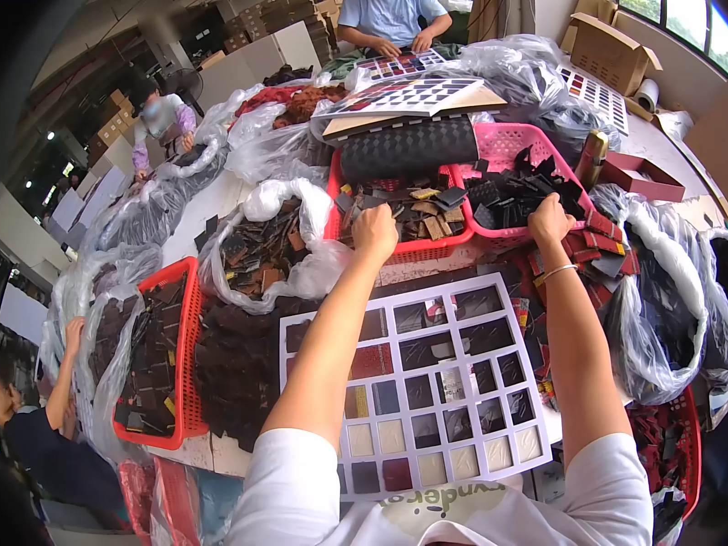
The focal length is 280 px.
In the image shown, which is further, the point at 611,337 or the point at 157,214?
the point at 157,214

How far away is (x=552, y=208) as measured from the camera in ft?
1.268

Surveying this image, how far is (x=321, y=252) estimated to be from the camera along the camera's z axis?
490 millimetres

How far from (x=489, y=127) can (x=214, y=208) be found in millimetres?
941

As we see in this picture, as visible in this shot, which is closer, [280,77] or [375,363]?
[375,363]

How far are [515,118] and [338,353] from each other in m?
0.804

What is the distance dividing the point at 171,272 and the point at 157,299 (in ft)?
0.277

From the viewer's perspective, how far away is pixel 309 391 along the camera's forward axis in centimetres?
24.4

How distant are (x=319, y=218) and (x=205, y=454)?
607 mm

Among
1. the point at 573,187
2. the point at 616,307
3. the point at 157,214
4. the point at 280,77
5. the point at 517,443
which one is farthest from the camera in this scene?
the point at 280,77

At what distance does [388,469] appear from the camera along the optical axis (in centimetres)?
34.7

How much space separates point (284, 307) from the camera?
1.756ft

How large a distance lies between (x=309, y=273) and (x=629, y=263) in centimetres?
61.2

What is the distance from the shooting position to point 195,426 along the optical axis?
440 mm

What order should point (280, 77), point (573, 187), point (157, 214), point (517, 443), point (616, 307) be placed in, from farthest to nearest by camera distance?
1. point (280, 77)
2. point (157, 214)
3. point (573, 187)
4. point (616, 307)
5. point (517, 443)

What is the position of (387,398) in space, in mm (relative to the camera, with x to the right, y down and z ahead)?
(36, 197, 409)

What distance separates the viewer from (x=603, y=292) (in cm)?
36.8

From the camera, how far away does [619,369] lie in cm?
33.7

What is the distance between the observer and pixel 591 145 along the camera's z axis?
0.453m

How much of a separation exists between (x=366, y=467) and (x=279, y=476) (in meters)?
0.249

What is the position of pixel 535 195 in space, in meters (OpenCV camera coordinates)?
(0.339, -0.158, 0.467)

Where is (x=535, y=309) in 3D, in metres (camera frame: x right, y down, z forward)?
(0.308, 0.066, 0.432)

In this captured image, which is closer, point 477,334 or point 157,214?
point 477,334
